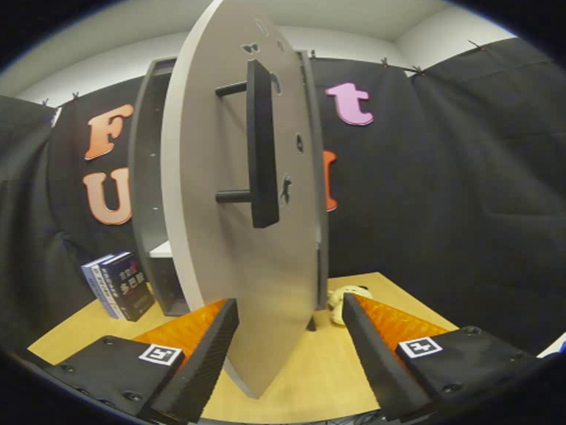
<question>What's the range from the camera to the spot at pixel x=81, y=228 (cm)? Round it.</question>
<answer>Its depth is about 85cm.</answer>
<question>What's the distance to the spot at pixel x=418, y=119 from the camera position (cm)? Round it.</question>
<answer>It's about 92cm away.</answer>
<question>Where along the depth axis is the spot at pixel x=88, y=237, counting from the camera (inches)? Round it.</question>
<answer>Maybe 34in.</answer>
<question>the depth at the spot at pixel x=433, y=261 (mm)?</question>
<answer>Maybe 968mm.</answer>
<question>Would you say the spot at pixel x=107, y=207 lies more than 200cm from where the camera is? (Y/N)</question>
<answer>N</answer>
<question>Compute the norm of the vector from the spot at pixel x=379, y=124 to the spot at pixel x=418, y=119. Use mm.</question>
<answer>Looks like 239mm.</answer>
